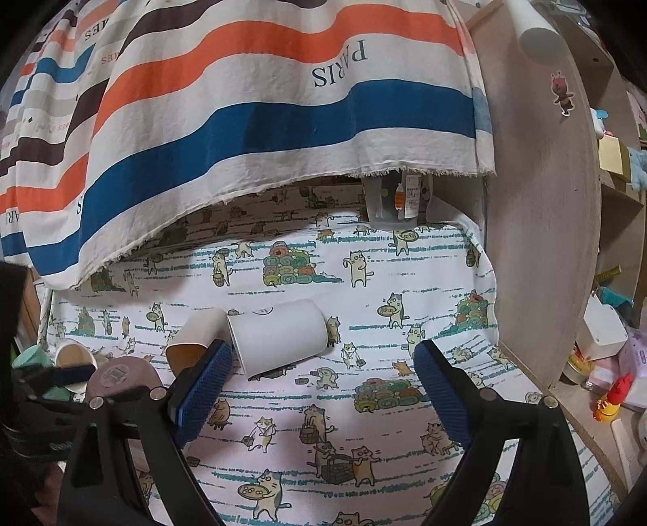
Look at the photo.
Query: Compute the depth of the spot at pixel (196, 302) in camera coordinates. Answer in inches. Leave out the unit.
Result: 13.9
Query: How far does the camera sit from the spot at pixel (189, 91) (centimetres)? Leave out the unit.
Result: 23.3
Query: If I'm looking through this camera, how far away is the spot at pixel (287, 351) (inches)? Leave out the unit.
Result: 11.0
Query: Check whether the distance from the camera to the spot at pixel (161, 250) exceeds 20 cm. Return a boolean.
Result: true
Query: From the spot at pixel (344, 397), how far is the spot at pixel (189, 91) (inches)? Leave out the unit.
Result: 17.1
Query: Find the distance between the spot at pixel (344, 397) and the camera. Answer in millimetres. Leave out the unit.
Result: 251
